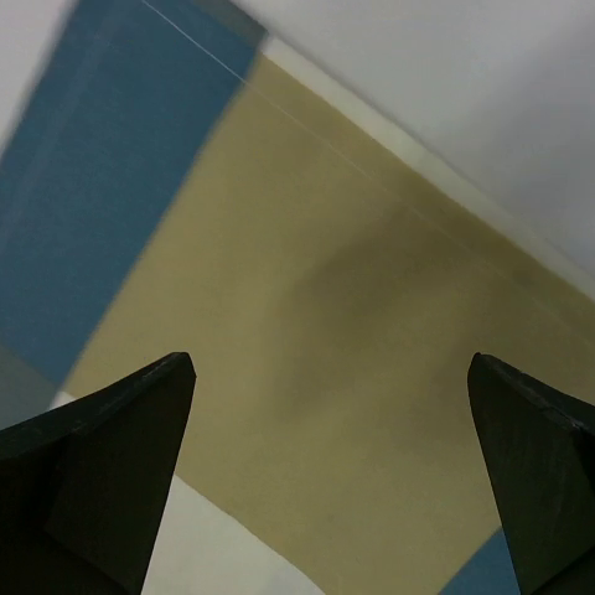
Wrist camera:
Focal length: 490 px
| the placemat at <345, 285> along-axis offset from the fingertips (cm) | 5.2 |
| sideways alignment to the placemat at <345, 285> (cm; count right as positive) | 0.7 |
